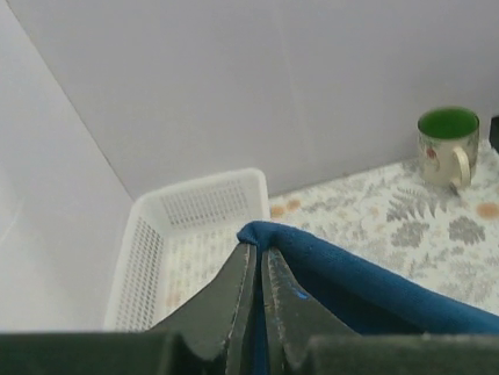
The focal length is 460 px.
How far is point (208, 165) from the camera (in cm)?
91.3
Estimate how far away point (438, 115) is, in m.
0.82
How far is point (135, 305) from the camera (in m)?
0.75
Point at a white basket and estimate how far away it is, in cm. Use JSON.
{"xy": [182, 229], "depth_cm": 91.9}
